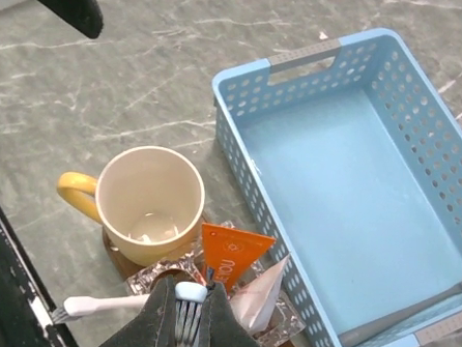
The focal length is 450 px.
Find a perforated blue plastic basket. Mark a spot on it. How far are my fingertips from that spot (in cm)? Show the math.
Where the fingertips would meet: pixel (192, 290), depth: about 14.9 cm
Perforated blue plastic basket: pixel (374, 195), depth: about 49.0 cm
Forward = object depth - fingertip depth = 49.0 - 14.9 = 34.1 cm
Right of the fingertips: about 18.5 cm
Down from the fingertips: about -6.1 cm
Total distance = sqrt(forward^2 + right^2 + down^2) = sqrt(34.1^2 + 18.5^2 + (-6.1)^2) = 39.3 cm
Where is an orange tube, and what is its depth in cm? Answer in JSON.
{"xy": [233, 247], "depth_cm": 29.3}
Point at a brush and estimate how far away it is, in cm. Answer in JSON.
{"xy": [368, 329], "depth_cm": 43.3}
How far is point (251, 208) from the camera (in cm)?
46.2
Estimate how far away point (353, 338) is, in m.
0.430
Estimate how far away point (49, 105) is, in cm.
50.1
